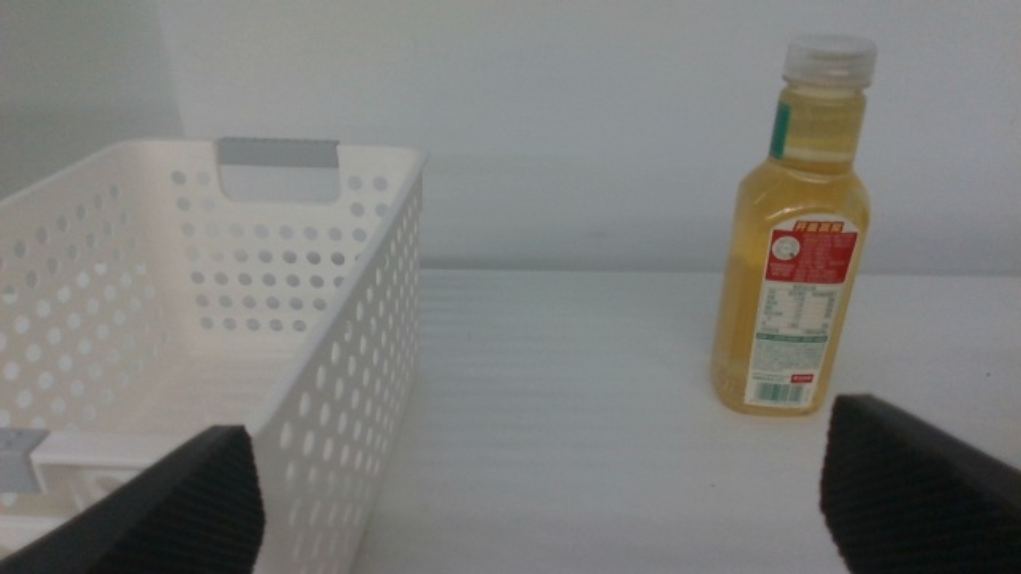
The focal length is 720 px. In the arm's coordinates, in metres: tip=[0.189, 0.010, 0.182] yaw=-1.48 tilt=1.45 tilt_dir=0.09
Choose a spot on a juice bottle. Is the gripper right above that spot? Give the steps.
Juice bottle: at (793, 239)
Where the gripper would land: below the picture
Offset right in the picture ≈ 0.138 m
Offset up in the picture ≈ 0.231 m
Picture right, in the arm's axes = (cos(yaw), sin(yaw)) = (cos(-1.48), sin(-1.48)) = (0.091, -0.996)
Picture up, in the arm's axes = (-sin(yaw), cos(yaw)) = (0.996, 0.091)
Move = offset right × picture right + offset up × picture up = 0.138 × (0.091, -0.996) + 0.231 × (0.996, 0.091) = (0.243, -0.116) m
Goal = tip + move = (0.189, 0.010) + (0.243, -0.116) = (0.432, -0.106) m
Distance to move = √(0.243² + (-0.116)²) = 0.269 m
Lined up (within 0.02 m)? 0.269 ≥ 0.02, so no
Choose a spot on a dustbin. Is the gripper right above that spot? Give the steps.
Dustbin: at (209, 321)
Where the gripper would land: below the picture
Offset right in the picture ≈ -0.188 m
Offset up in the picture ≈ 0.300 m
Picture right, in the arm's axes = (cos(yaw), sin(yaw)) = (cos(-1.48), sin(-1.48)) = (0.091, -0.996)
Picture up, in the arm's axes = (-sin(yaw), cos(yaw)) = (0.996, 0.091)
Move = offset right × picture right + offset up × picture up = -0.188 × (0.091, -0.996) + 0.300 × (0.996, 0.091) = (0.282, 0.215) m
Goal = tip + move = (0.189, 0.010) + (0.282, 0.215) = (0.471, 0.225) m
Distance to move = √(0.282² + 0.215²) = 0.355 m
Lined up (within 0.02 m)? 0.355 ≥ 0.02, so no
